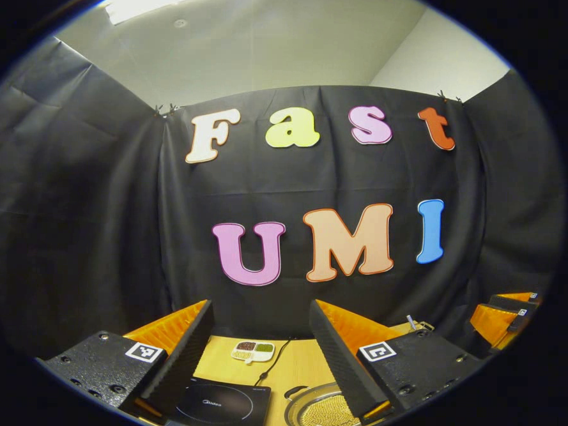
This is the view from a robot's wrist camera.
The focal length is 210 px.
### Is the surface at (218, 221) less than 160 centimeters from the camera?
yes

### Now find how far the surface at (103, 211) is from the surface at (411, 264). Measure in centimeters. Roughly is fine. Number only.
120

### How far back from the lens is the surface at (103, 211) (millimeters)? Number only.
517

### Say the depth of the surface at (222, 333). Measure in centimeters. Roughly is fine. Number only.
75

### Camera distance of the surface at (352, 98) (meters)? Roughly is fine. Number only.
0.81

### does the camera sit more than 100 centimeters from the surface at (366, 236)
no

